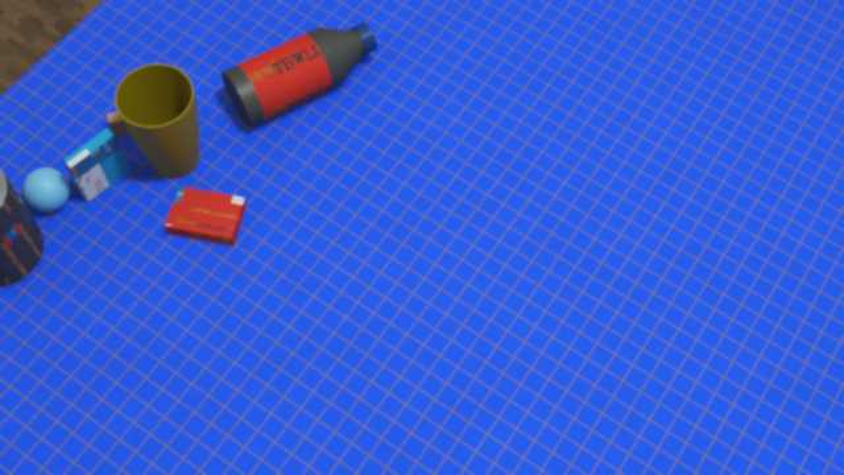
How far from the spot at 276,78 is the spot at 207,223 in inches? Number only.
5.9
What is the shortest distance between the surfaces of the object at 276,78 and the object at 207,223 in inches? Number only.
2.9
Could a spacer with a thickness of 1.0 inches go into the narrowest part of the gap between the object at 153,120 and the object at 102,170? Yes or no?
no
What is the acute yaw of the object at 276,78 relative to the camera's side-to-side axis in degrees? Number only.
32
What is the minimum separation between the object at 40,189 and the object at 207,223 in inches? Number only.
3.7
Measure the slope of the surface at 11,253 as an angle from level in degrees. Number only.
90
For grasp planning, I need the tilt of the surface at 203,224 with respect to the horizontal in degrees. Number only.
1
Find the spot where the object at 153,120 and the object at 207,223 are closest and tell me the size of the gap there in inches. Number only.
0.6
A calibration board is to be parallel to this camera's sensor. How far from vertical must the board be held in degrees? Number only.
63
